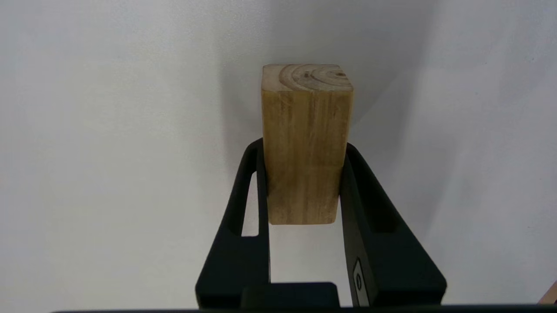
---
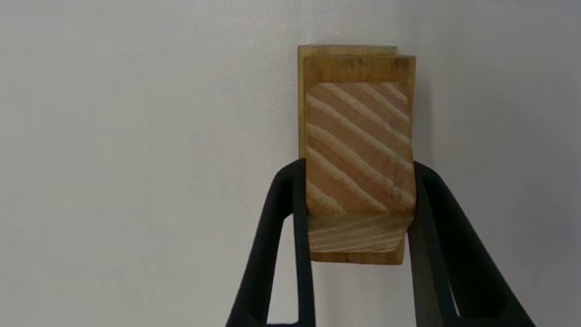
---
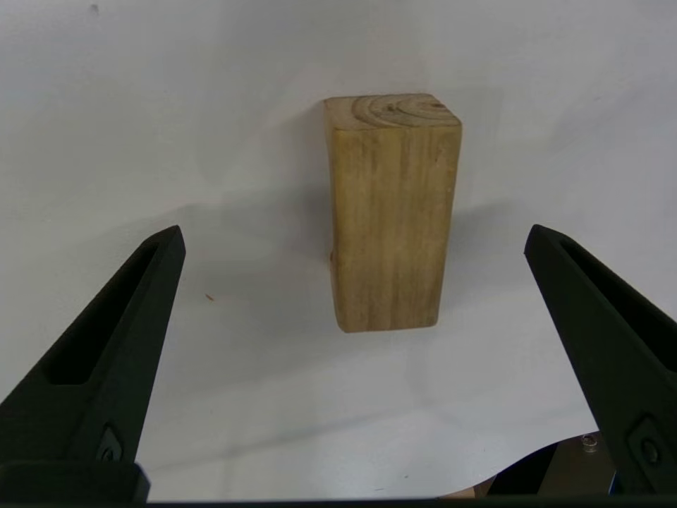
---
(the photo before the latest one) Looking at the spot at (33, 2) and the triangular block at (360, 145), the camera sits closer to the triangular block at (360, 145).
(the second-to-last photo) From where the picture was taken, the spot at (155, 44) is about 176 mm away.
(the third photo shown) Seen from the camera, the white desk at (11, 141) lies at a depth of 120 mm.
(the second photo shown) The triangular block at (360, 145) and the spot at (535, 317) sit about 120 mm from each other.
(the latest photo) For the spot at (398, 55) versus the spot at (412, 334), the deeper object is the spot at (412, 334).
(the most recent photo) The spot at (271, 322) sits 163 mm from the camera.
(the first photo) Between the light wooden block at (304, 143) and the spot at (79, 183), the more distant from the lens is the spot at (79, 183).
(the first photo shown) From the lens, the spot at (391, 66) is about 113 mm away.
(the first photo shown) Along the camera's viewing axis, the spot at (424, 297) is 63 mm out.
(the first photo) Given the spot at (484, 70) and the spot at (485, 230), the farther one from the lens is the spot at (485, 230).
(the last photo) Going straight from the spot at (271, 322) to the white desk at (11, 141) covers 95 mm.
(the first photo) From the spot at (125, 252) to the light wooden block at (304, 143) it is 149 mm.
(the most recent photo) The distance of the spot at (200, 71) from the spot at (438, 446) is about 189 mm.
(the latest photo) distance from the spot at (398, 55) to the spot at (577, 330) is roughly 81 mm
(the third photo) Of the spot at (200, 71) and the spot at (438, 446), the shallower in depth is the spot at (200, 71).
